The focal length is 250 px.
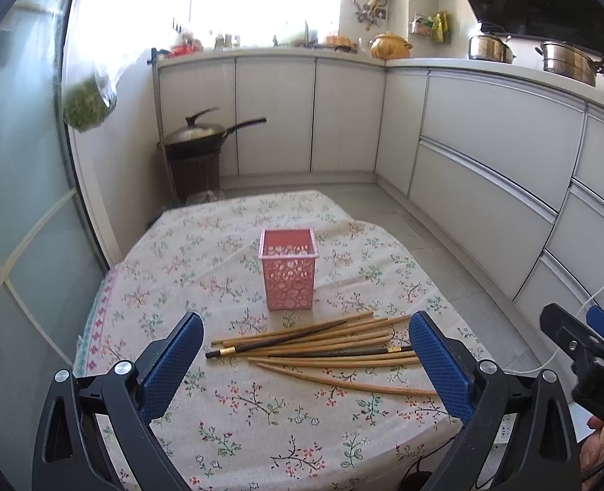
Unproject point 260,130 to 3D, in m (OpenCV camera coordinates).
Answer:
(-0.218, -0.590, 1.206)

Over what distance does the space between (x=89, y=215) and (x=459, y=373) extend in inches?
23.07

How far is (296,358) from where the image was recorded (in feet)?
0.992

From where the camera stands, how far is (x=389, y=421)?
0.228 meters

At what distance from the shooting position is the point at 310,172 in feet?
4.626

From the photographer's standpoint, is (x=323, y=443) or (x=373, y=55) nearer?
(x=323, y=443)

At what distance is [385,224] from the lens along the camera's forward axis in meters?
1.128

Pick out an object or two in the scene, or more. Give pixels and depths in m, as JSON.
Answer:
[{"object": "floral-clothed table", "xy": [242, 424], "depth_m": 0.227}, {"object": "upright pink perforated holder", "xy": [289, 274], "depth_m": 0.336}]

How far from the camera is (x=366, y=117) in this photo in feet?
4.134

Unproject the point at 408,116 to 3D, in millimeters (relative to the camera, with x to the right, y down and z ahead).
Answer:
(509, -623, 1032)

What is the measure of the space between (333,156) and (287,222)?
3.121ft

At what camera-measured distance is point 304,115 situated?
1203 millimetres

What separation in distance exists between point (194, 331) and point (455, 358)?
0.339 ft

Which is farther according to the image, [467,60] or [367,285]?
[467,60]

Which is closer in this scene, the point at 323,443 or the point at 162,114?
the point at 323,443

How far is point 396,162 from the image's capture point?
122.0 cm

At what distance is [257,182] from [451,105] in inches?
41.61

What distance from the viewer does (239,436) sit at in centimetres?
21.4
